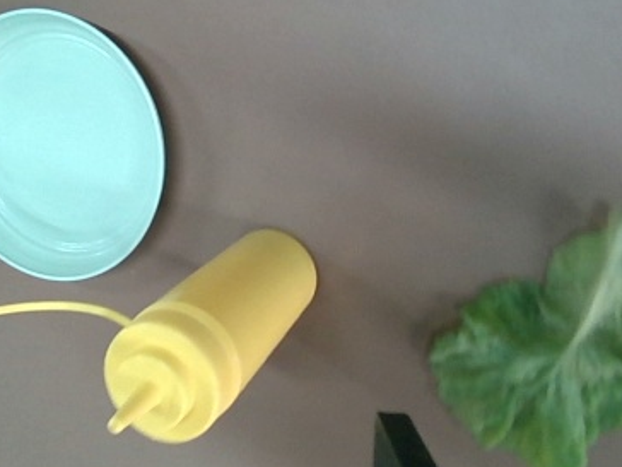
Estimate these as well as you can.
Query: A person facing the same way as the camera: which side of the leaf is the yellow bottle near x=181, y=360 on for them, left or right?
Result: left
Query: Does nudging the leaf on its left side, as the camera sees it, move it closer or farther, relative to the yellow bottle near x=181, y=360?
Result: farther
